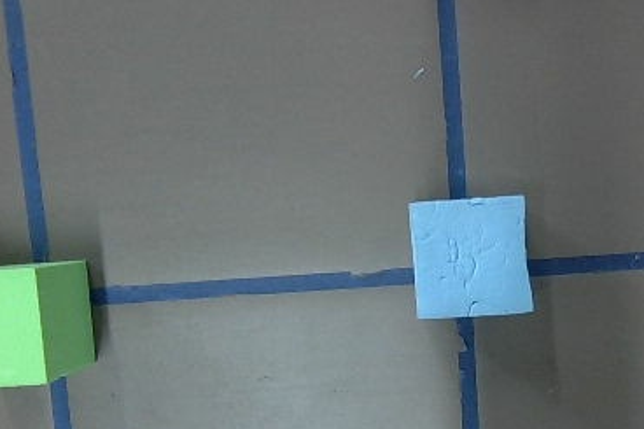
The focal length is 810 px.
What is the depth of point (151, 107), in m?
0.456
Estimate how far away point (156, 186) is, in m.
0.461
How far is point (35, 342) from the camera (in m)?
0.412
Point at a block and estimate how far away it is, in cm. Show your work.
Location: (2, 326)
Opposite edges: (1, 266), (12, 386)
Size in pixels = √((12 − 1)² + (386 − 266)²) = 121 px
Real size ≈ 6.1 cm
Distance = focal length × real size ÷ size in pixels = 810 × 6.1 ÷ 121 = 40.8 cm
